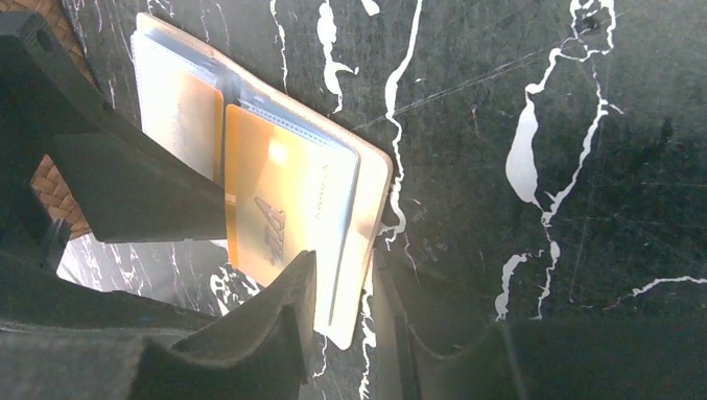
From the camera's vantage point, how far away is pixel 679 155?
0.093 metres

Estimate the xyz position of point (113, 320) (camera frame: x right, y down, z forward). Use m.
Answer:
(-0.070, 0.035, 0.130)

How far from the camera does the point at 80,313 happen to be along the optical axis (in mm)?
123

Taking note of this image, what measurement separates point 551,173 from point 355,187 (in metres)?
0.066

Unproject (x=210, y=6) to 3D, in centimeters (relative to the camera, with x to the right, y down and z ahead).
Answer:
(-5.9, -7.9, 18.4)

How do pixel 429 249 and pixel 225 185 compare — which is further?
pixel 225 185

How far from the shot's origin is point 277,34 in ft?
0.536

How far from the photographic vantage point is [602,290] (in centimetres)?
11.5

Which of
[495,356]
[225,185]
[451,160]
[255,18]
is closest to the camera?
[495,356]

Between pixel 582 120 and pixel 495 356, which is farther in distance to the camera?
pixel 582 120

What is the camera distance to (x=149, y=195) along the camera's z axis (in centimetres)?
18.9

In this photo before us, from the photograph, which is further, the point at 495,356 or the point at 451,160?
the point at 451,160

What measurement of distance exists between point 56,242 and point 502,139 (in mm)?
181

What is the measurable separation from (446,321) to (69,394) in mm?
65

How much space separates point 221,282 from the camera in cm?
28.1

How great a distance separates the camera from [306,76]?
16.1 cm

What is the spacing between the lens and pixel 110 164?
0.176 metres

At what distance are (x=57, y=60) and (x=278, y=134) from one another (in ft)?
0.268

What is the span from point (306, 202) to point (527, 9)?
0.321 feet

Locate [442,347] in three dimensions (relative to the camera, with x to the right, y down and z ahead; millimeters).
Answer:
(13, 22, 67)

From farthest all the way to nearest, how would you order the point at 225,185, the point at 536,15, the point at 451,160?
the point at 225,185, the point at 451,160, the point at 536,15

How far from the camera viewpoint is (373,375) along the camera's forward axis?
204 mm

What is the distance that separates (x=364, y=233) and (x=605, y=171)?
0.271 feet
